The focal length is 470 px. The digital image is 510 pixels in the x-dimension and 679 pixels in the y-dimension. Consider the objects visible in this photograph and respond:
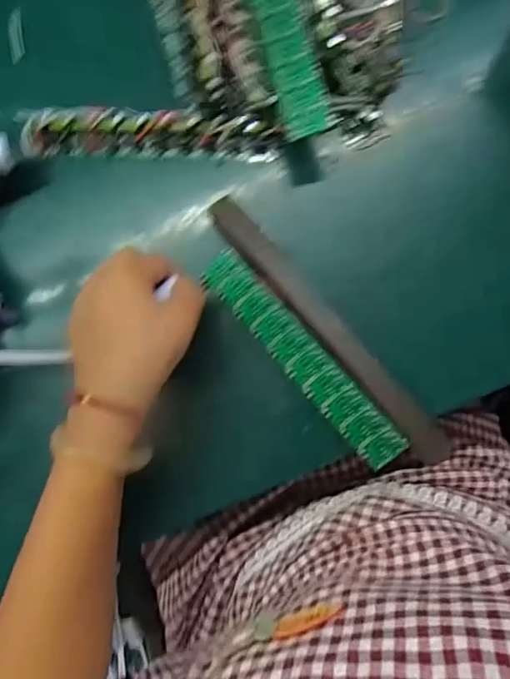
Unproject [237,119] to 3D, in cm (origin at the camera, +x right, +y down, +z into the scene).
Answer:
(-1.3, -16.3, 35.0)

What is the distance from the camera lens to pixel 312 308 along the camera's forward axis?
334 millimetres

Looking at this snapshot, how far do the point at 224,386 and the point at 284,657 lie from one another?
18.7 centimetres

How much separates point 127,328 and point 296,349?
0.12m

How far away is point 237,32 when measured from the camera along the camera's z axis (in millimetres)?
328

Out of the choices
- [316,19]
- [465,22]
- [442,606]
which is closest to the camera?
[442,606]

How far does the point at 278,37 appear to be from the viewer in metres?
0.33

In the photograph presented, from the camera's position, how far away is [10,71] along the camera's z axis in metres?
0.42

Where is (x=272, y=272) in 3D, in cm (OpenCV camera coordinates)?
(1.3, -4.8, 33.6)

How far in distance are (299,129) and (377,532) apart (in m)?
0.29

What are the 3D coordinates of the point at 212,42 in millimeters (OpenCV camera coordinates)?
(-29, -205, 326)

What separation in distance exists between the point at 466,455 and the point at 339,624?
253mm

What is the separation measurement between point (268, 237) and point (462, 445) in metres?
0.27

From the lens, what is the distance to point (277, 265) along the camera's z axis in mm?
337

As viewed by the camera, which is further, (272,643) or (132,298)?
(132,298)

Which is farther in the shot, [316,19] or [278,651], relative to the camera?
[316,19]

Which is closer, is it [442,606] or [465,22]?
[442,606]

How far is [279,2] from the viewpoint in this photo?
0.33 metres

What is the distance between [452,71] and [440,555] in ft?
1.25

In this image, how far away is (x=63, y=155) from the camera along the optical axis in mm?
369

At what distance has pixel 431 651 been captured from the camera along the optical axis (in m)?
0.20

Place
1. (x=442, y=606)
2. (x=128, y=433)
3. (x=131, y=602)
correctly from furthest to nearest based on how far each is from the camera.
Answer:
(x=131, y=602) → (x=128, y=433) → (x=442, y=606)

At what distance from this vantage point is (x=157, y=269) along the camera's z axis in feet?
1.06
